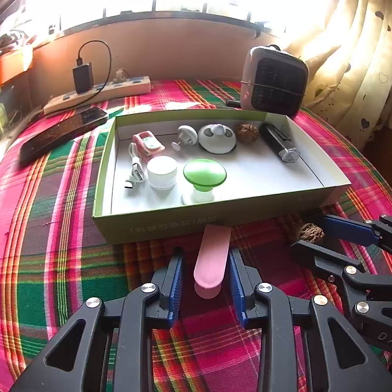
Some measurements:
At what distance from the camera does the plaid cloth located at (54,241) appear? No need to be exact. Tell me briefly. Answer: Looks like 5 in.
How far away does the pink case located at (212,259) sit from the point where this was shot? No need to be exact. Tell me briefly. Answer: Roughly 4 in.
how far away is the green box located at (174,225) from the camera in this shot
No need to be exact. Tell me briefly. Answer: The green box located at (174,225) sits about 5 in away.
